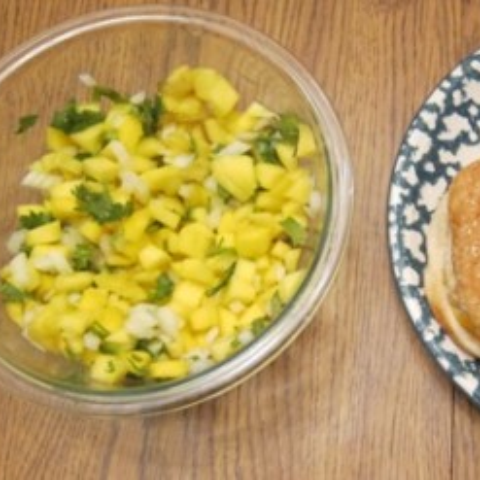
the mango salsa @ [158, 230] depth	0.802 metres
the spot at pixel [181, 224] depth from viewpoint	0.803 metres
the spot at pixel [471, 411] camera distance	0.827 metres
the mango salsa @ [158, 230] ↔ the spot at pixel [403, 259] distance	0.133 metres
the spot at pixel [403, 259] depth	0.835 metres
